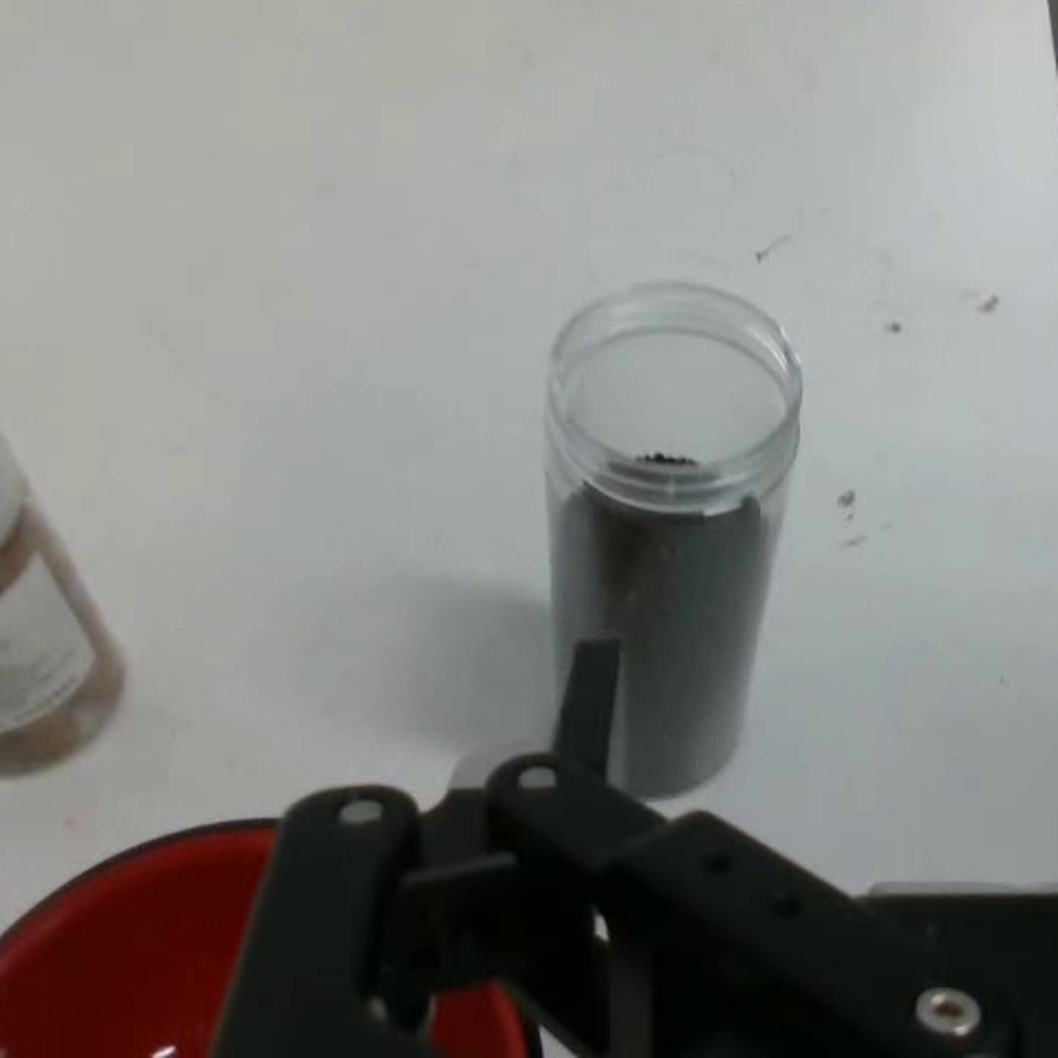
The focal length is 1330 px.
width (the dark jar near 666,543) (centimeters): 6.1
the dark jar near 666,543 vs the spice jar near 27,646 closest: dark jar
